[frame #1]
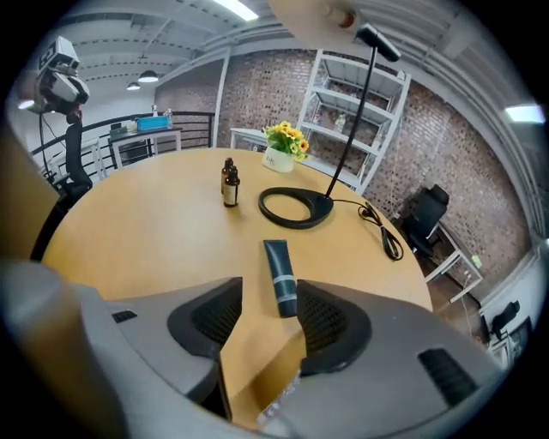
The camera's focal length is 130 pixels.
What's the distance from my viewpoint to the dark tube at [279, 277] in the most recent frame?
14.8 cm
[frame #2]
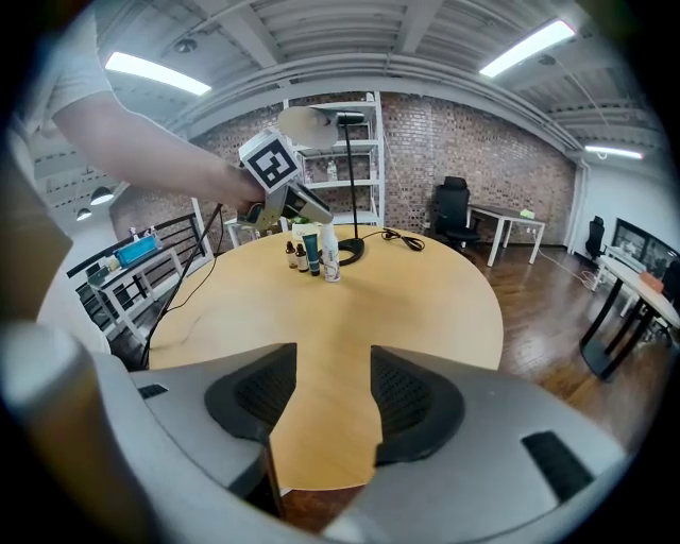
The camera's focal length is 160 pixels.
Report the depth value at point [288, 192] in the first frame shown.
35.2 cm
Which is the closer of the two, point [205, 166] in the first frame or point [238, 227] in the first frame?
Point [238, 227] in the first frame
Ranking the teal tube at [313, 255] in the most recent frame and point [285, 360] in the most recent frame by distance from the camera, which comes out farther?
The teal tube at [313, 255] in the most recent frame
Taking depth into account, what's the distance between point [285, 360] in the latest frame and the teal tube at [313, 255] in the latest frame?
34.3 cm
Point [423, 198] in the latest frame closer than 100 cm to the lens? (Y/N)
N
